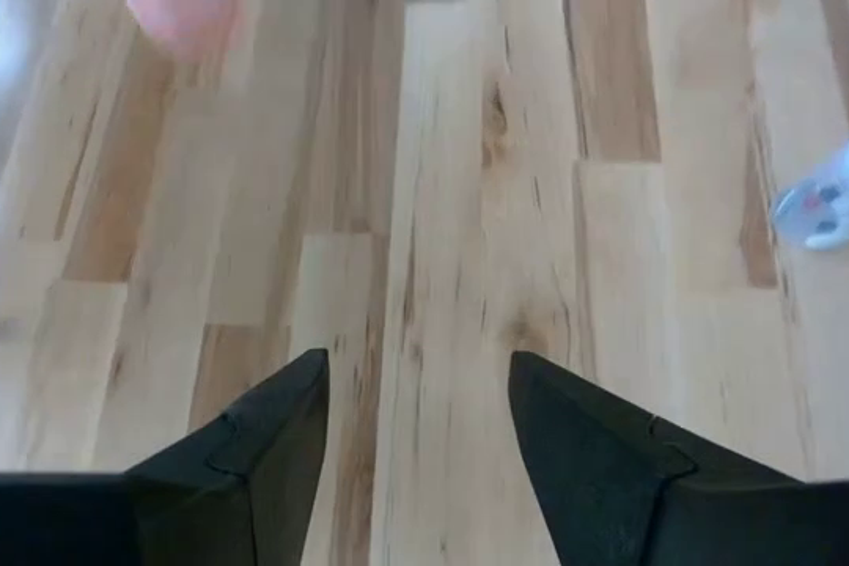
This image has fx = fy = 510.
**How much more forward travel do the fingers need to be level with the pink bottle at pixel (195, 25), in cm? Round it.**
25 cm

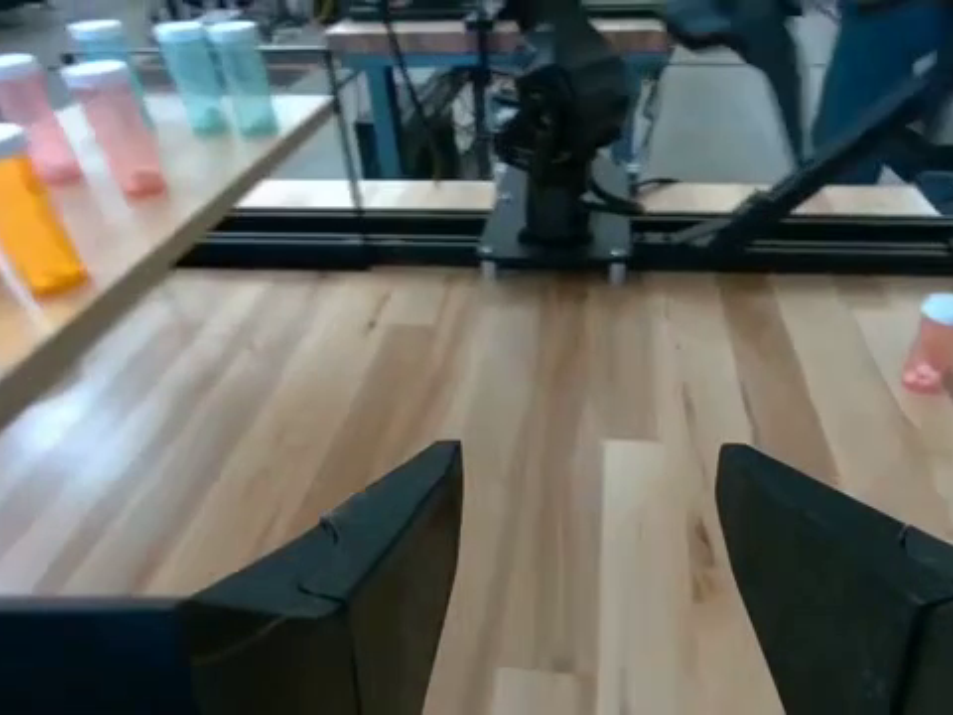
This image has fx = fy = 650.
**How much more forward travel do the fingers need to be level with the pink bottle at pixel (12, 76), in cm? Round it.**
26 cm

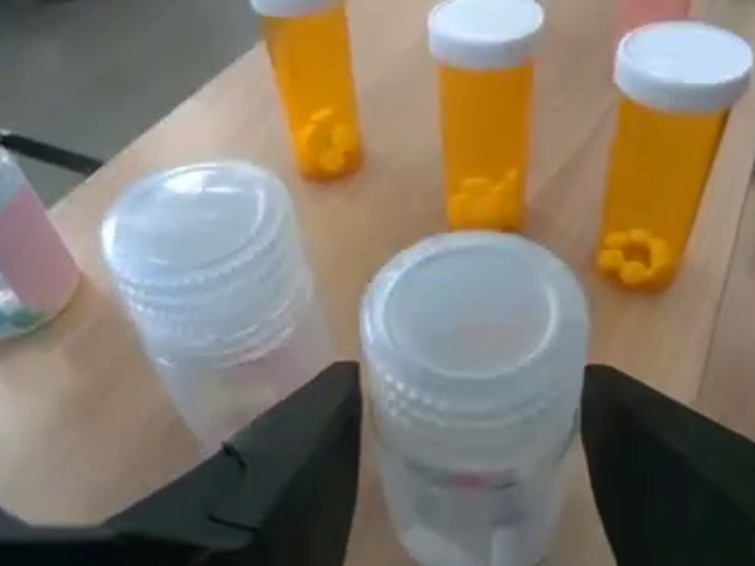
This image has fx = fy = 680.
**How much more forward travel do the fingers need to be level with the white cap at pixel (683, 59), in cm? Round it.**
5 cm

